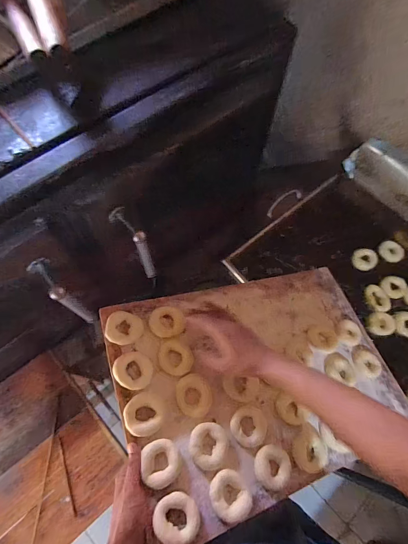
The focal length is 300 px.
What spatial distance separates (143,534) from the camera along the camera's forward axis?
43.6 centimetres

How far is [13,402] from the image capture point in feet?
2.74

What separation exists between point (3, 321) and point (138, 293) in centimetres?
58.7

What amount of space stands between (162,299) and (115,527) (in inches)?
15.12

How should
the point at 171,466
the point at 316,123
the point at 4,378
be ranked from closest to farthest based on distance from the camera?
the point at 171,466 < the point at 4,378 < the point at 316,123

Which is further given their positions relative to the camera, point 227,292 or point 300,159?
point 300,159

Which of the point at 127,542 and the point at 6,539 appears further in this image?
the point at 6,539

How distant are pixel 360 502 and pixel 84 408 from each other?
126.3cm

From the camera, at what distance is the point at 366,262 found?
0.88 m

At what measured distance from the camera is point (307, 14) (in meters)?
0.83

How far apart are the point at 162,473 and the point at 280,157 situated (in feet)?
3.45

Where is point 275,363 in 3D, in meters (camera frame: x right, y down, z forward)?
(0.122, 0.157, 0.508)

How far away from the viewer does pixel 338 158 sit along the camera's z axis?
0.97 m

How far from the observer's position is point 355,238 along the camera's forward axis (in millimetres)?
1023

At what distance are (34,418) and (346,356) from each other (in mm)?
835

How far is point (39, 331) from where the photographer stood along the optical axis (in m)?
0.80

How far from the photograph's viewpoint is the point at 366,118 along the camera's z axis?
858 millimetres

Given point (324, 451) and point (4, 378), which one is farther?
point (4, 378)

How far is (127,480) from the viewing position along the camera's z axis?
45.4cm

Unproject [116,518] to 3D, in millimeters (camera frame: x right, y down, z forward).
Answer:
(-126, 359, 430)

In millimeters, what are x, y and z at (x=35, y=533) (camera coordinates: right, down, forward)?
(-406, 633, 719)

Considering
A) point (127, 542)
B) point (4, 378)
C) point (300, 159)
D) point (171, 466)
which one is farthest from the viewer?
point (300, 159)

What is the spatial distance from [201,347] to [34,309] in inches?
16.13
